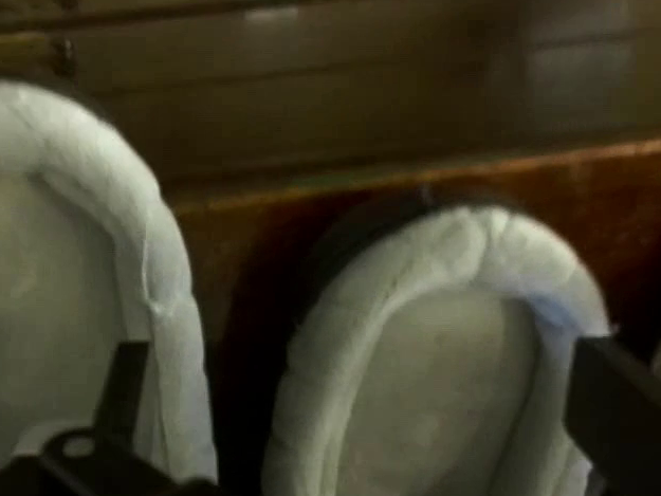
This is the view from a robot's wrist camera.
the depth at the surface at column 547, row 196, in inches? It's about 9.2 inches away.
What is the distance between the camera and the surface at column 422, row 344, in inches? That's 8.6 inches.
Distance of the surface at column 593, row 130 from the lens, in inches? Looks like 9.6 inches.
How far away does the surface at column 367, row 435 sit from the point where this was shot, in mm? Close to 229 millimetres.
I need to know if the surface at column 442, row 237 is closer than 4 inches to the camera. No.
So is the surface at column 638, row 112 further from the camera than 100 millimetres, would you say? Yes.
